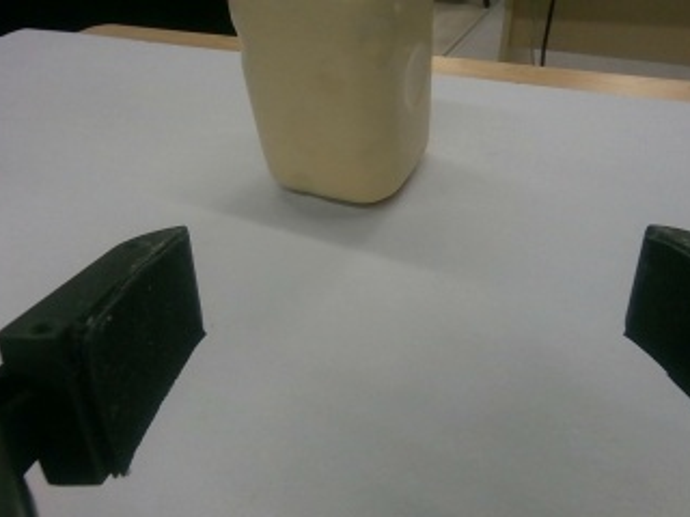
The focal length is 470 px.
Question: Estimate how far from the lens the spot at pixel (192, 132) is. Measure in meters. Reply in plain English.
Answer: The z-distance from the camera to the spot at pixel (192, 132) is 0.360 meters.

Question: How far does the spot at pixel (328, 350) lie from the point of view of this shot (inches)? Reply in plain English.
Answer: The spot at pixel (328, 350) has a depth from the camera of 7.8 inches.

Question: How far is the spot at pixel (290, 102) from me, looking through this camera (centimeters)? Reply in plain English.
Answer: The spot at pixel (290, 102) lies at roughly 23.6 centimeters from the camera.

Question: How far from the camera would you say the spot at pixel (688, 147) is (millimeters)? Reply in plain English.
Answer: The distance between the lens and the spot at pixel (688, 147) is 287 millimeters.

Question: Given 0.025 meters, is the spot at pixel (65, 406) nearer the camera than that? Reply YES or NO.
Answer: NO

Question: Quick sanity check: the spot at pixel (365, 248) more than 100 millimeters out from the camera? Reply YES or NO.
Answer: YES

